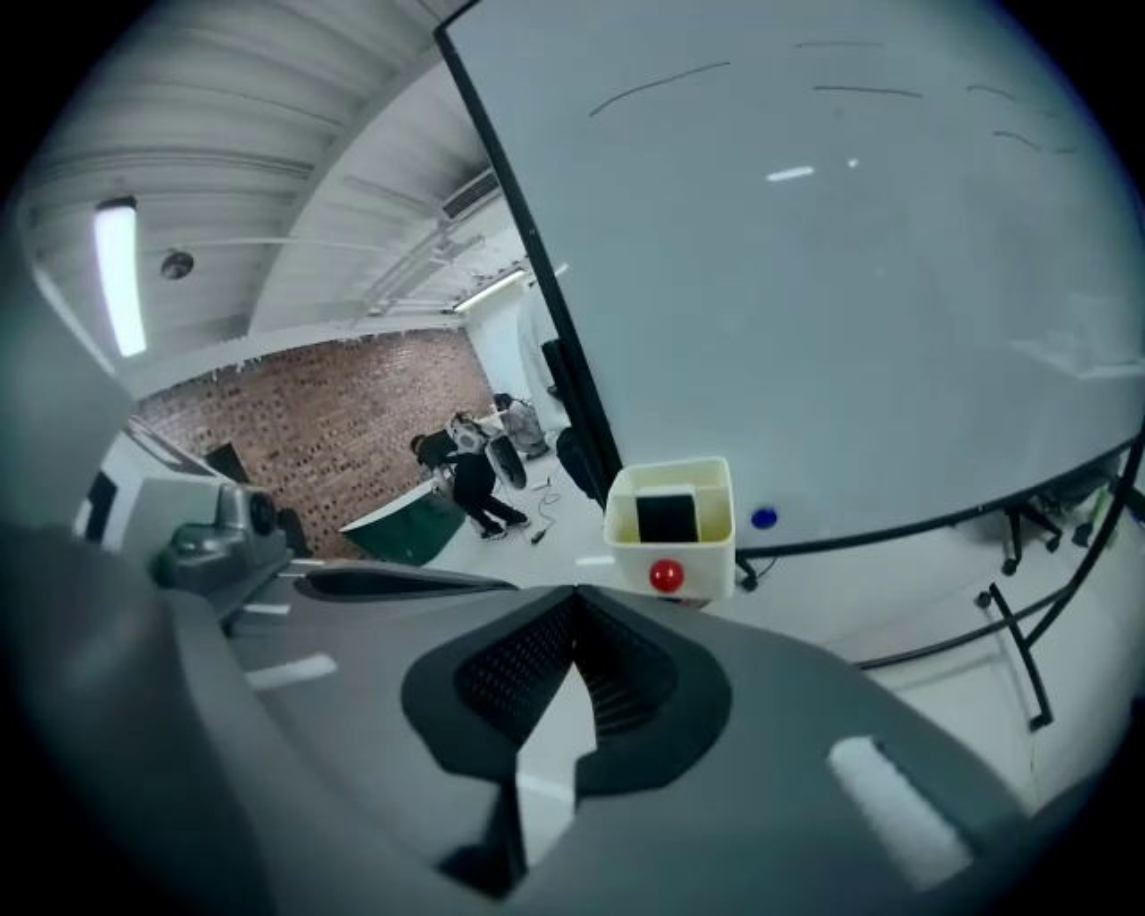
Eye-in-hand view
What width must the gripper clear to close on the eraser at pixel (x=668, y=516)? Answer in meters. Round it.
0.05 meters
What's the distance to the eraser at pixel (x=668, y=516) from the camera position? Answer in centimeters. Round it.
23 centimeters
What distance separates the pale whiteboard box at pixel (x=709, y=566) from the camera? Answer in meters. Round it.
0.21 meters
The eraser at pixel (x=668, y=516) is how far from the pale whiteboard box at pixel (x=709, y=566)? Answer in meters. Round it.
0.06 meters
